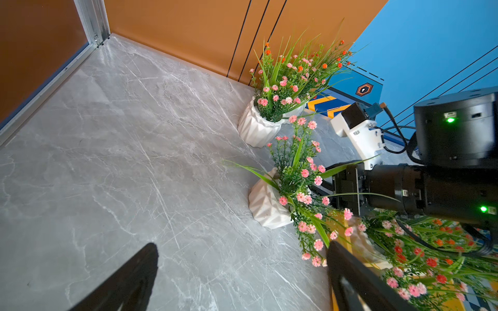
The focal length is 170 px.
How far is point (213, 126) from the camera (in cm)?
40.3
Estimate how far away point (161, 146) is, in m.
0.33
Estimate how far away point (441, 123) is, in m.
0.17
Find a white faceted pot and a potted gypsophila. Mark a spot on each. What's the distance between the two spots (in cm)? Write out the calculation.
White faceted pot: pixel (258, 131), depth ≈ 37.3 cm
Potted gypsophila: pixel (296, 75), depth ≈ 32.6 cm
Difference across the image ≈ 11.5 cm
Depth difference = 37.3 − 32.6 = 4.7 cm
Distance = √(difference across the image² + depth difference²) = √(11.5² + 4.7²) = 12.4 cm
